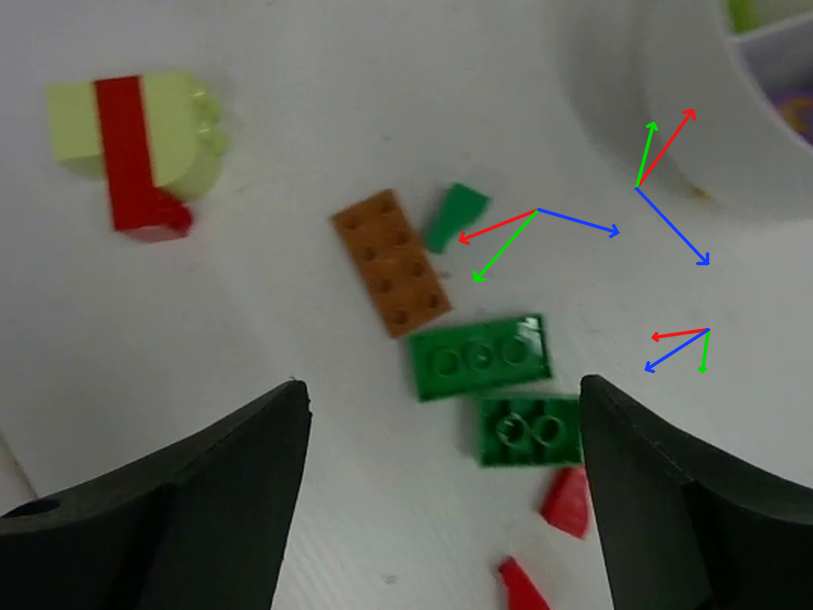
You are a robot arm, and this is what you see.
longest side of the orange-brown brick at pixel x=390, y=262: 64 millimeters
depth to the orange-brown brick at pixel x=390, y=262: 274 millimeters
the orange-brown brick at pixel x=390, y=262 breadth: 32 millimeters
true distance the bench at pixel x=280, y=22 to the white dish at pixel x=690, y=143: 198 millimeters
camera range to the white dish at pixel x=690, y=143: 252 millimeters
